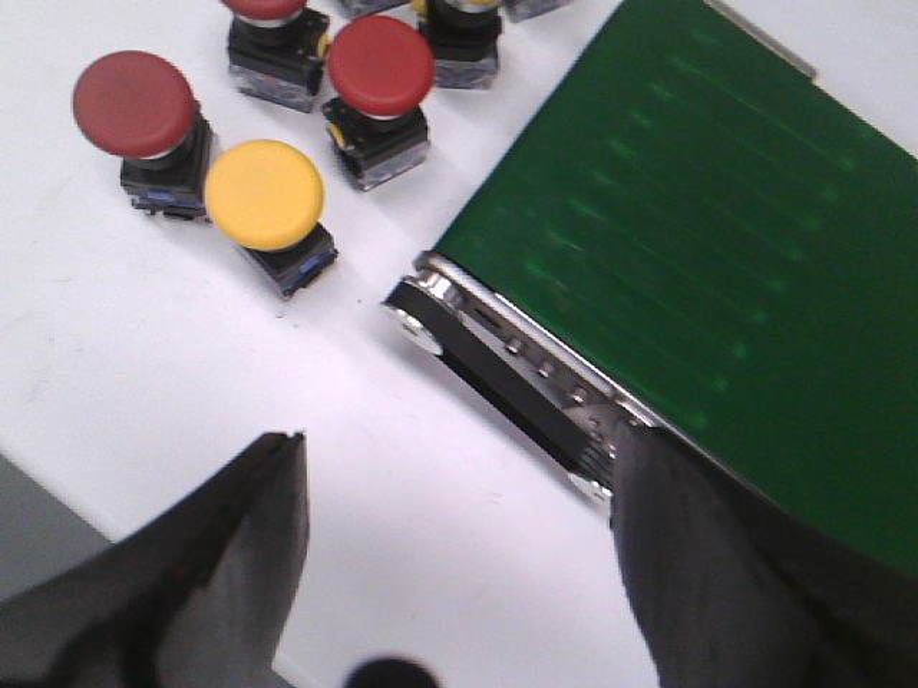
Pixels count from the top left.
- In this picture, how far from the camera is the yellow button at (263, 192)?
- The yellow button at (263, 192) is at a depth of 239 mm.
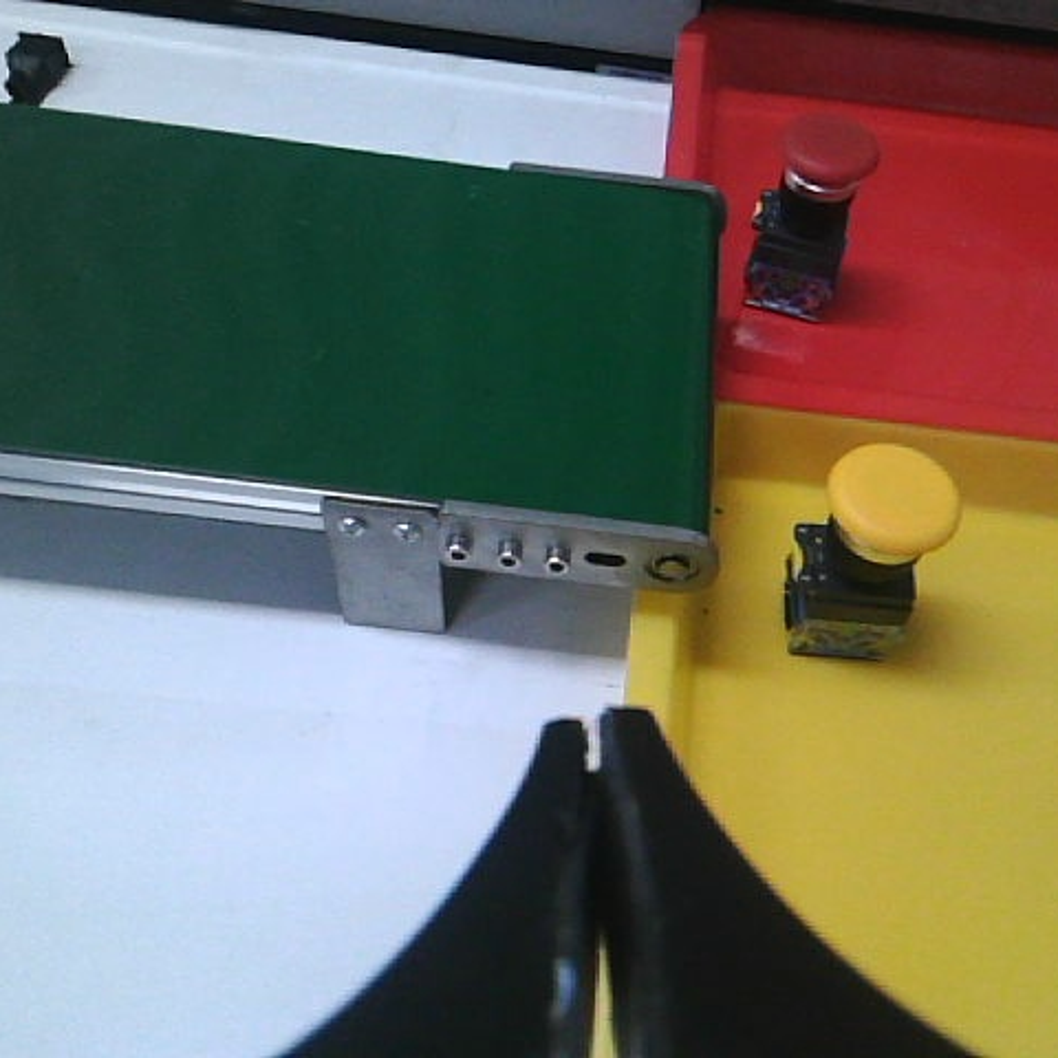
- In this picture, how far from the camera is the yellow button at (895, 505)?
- The yellow button at (895, 505) is at a depth of 307 mm.
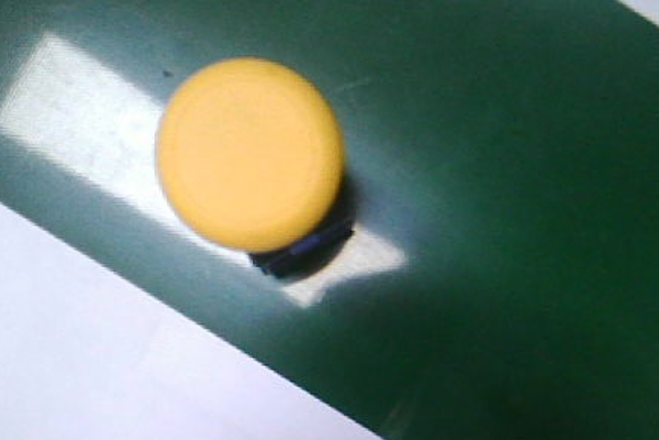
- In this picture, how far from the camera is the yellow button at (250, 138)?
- The yellow button at (250, 138) is at a depth of 150 mm.
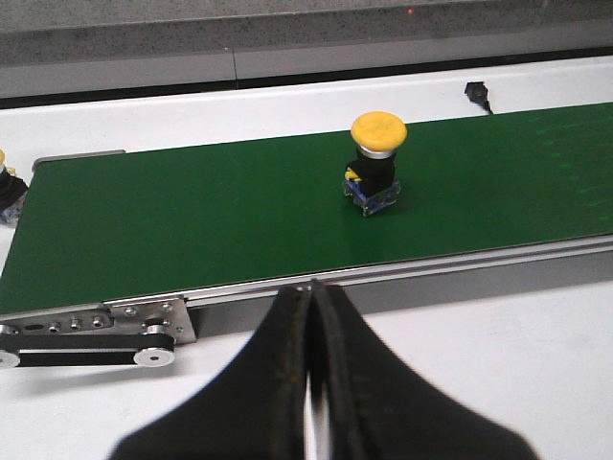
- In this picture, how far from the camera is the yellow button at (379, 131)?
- The yellow button at (379, 131) is at a depth of 320 mm.
